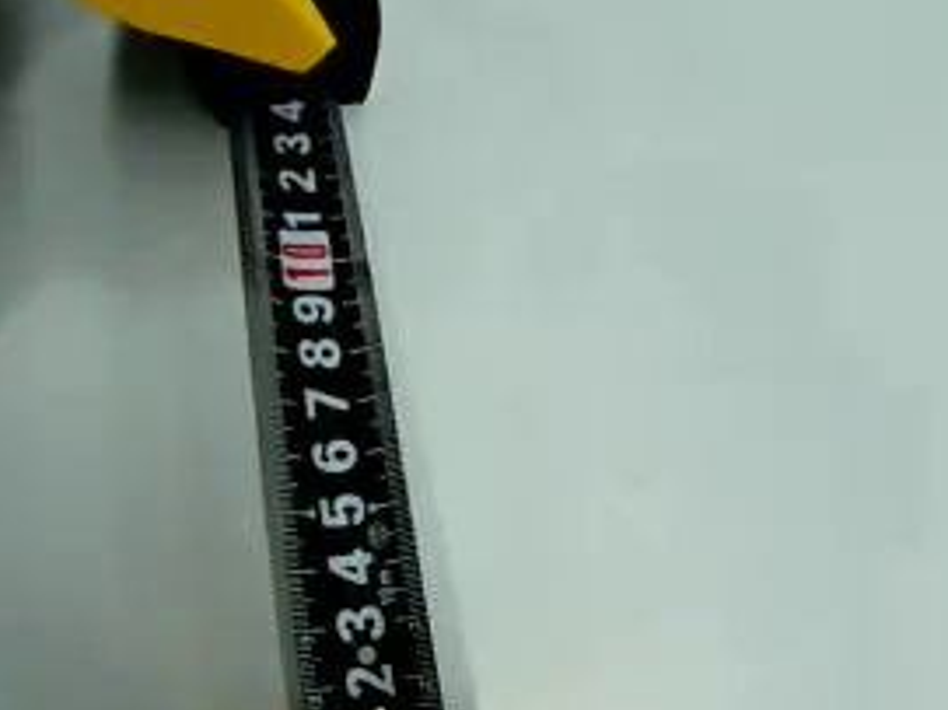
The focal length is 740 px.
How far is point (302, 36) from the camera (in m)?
0.129
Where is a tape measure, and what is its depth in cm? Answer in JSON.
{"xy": [355, 606], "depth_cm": 11.5}
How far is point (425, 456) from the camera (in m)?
0.144
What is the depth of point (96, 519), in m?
0.140
